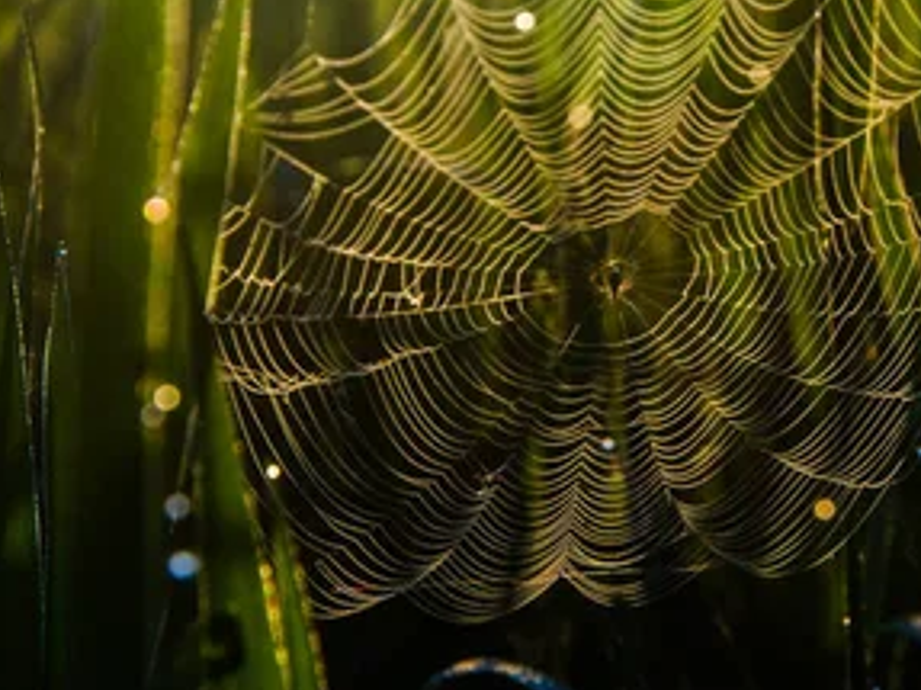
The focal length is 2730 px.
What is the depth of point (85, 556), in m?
0.270
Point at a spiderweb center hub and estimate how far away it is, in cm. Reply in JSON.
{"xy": [614, 277], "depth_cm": 53.8}
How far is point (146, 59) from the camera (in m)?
0.271
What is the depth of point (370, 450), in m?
0.484
